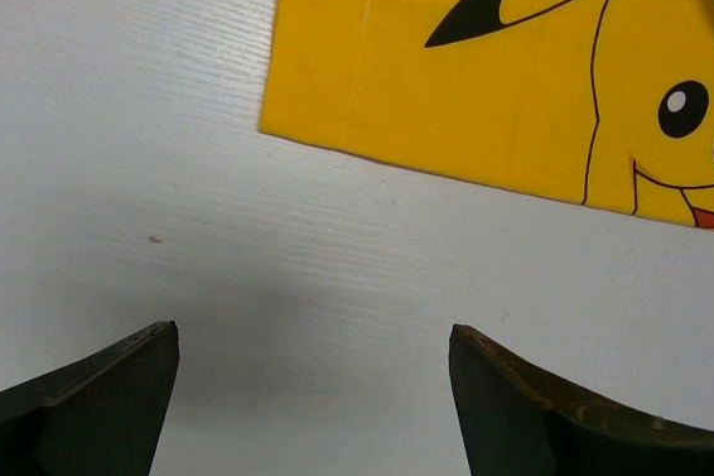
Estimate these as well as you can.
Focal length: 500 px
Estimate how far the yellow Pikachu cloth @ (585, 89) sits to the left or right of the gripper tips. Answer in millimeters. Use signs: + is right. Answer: +139
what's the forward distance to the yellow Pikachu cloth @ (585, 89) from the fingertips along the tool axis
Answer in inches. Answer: 6
